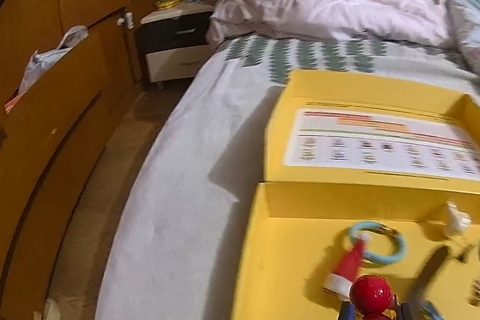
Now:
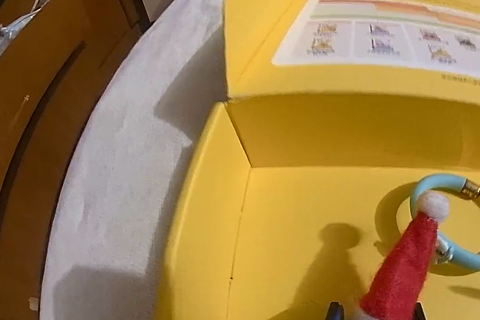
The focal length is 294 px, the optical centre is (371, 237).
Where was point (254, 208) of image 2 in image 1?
[273, 236]
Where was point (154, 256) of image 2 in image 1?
[219, 255]
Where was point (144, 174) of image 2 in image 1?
[208, 214]
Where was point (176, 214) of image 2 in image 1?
[248, 229]
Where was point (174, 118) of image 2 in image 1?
[223, 184]
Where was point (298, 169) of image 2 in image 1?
[295, 219]
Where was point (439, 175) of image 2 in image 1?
[365, 222]
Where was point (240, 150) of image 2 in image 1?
[267, 207]
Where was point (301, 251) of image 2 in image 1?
[297, 257]
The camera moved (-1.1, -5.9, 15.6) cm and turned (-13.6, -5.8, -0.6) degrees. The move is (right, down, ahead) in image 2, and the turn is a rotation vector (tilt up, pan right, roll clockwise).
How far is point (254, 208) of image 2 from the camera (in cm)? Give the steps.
Same point in image 1: (273, 236)
Lens distortion: too large to triangulate
Depth ~ 15.3 cm
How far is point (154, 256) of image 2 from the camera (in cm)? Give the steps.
Same point in image 1: (219, 255)
Lens distortion: too large to triangulate
Depth ~ 12.3 cm
